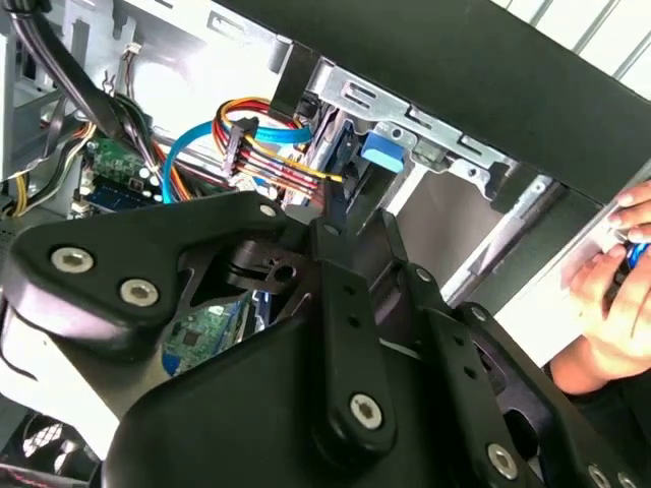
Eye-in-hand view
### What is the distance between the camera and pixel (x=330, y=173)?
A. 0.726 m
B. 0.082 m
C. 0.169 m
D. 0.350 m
C

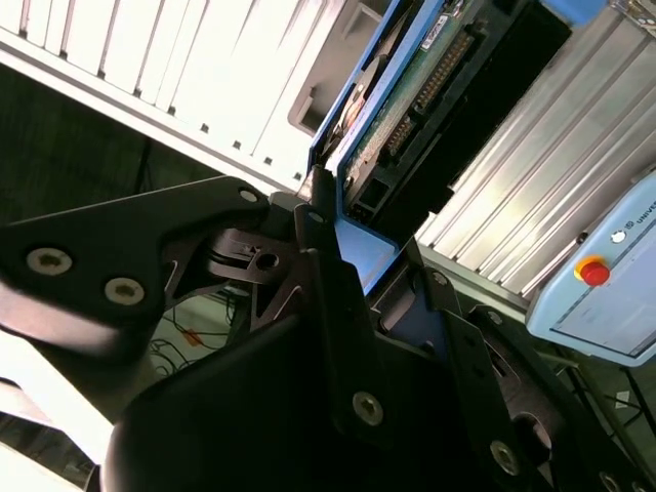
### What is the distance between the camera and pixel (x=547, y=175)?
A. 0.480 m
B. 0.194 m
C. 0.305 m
A

